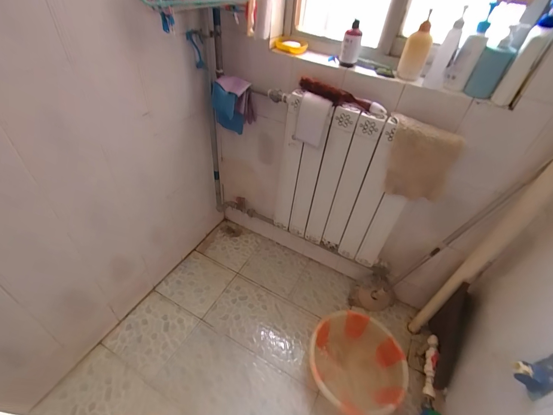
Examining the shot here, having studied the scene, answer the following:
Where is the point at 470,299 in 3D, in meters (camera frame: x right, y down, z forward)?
(0.758, 0.361, 1.121)

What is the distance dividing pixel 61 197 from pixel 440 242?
1331 millimetres

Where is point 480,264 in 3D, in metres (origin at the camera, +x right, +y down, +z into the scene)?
(0.776, 0.218, 1.086)

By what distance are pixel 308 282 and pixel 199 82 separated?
1.080m

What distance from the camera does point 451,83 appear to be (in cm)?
90.9

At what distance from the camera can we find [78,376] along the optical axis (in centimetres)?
116.2

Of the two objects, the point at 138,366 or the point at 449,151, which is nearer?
the point at 449,151

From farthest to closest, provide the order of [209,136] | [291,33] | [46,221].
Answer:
1. [209,136]
2. [291,33]
3. [46,221]

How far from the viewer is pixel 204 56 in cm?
112.1

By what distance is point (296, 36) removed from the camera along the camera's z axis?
1.189 metres

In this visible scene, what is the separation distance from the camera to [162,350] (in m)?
1.245

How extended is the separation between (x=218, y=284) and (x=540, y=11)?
1.550m

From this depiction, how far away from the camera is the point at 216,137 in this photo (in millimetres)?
1362

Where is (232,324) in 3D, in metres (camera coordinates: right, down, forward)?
(-0.208, 0.560, 1.366)

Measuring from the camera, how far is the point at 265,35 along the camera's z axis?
899mm

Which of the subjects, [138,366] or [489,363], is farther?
[138,366]

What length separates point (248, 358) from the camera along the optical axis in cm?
125.7

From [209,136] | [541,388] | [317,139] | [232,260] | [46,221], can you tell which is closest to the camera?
[541,388]

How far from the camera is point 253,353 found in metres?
1.298

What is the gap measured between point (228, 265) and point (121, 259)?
56.5cm

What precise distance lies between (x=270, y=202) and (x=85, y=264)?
84.4cm

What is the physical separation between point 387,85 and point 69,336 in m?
1.451

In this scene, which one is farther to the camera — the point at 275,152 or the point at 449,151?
the point at 275,152
